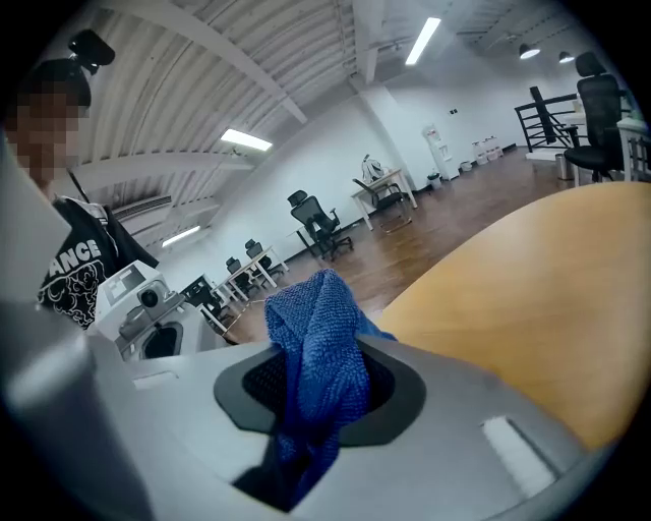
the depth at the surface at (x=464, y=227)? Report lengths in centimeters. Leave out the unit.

135.0

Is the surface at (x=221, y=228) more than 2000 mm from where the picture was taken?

yes

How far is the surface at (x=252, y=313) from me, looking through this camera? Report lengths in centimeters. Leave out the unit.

266.9

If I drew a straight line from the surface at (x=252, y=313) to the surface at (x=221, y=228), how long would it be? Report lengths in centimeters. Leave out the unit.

322.9

